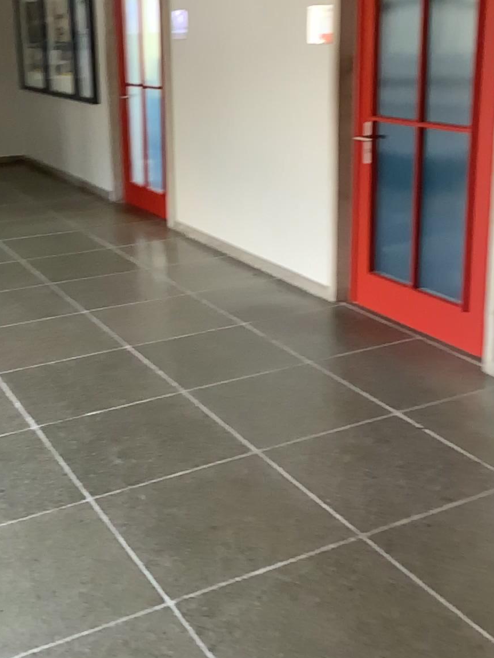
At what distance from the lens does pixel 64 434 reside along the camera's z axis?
374cm

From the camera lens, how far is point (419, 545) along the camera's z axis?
2963 mm

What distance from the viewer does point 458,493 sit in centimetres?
326

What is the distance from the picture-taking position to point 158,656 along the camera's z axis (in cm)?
250

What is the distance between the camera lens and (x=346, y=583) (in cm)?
279

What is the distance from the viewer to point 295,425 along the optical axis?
3.81m

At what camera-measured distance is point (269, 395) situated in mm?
4106

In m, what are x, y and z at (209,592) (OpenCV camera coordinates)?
(-0.11, 0.77, 2.75)

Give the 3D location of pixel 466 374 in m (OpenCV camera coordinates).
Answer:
(1.02, 0.21, 4.28)

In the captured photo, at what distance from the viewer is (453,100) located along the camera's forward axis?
175 inches

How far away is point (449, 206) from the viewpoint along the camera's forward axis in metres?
4.57

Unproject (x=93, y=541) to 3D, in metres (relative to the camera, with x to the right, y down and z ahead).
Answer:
(-0.49, 0.68, 3.01)
